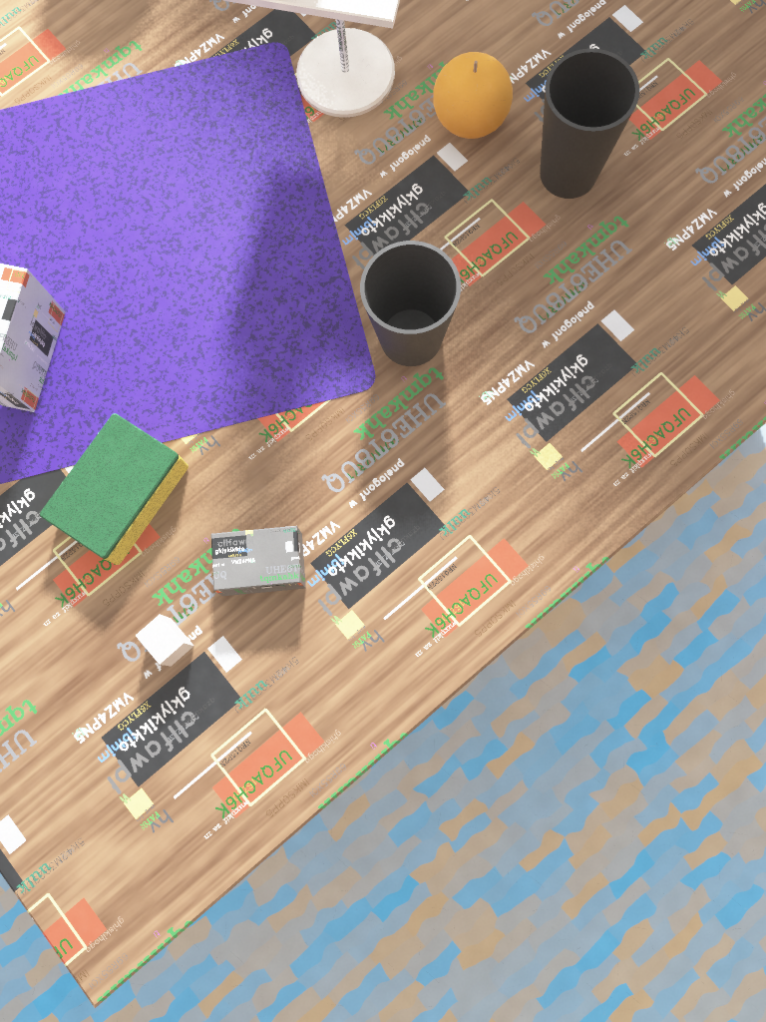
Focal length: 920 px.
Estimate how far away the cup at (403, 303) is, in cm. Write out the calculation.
Actual size ≈ 8.5 cm
Edge pixels: (385, 352), (427, 243)
Size in the image = sqrt((427 - 385)^2 + (352 - 243)^2) = 117 px
Distance from the camera = focal length * actual size / size in the image = 920 * 8.5 / 117 = 66.8 cm
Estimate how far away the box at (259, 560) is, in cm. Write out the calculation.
Actual size ≈ 6.5 cm
Edge pixels: (212, 565), (303, 556)
Size in the image = sqrt((303 - 212)^2 + (565 - 556)^2) = 91 px
Distance from the camera = focal length * actual size / size in the image = 920 * 6.5 / 91 = 65.7 cm
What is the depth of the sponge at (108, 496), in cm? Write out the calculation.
Actual size ≈ 9.1 cm
Edge pixels: (77, 541), (151, 437)
Size in the image = sqrt((151 - 77)^2 + (541 - 437)^2) = 128 px
Distance from the camera = focal length * actual size / size in the image = 920 * 9.1 / 128 = 65.4 cm
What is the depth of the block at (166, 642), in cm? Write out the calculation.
Actual size ≈ 3.4 cm
Edge pixels: (150, 623), (180, 658)
Size in the image = sqrt((180 - 150)^2 + (658 - 623)^2) = 46 px
Distance from the camera = focal length * actual size / size in the image = 920 * 3.4 / 46 = 68.0 cm
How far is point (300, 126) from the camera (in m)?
0.756
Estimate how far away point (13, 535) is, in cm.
69.2
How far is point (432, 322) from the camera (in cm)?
71.2
